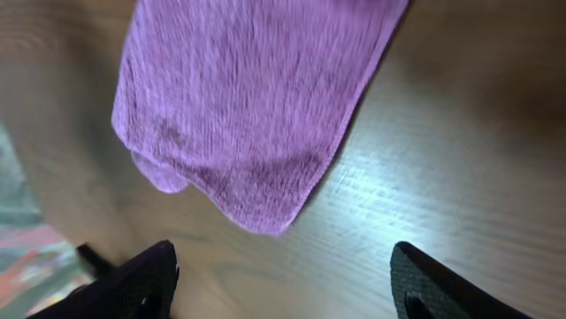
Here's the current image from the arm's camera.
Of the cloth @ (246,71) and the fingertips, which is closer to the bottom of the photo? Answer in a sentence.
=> The fingertips are closer to the bottom edge than the cloth @ (246,71).
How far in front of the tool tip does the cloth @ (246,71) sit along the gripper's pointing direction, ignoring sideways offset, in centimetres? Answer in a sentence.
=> The forward offset of the cloth @ (246,71) from the gripper's fingertips along the gripper's pointing direction is 10.1 centimetres.
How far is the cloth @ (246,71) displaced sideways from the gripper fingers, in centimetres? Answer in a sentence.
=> The left/right displacement of the cloth @ (246,71) relative to the tool tip is 2.0 centimetres left.
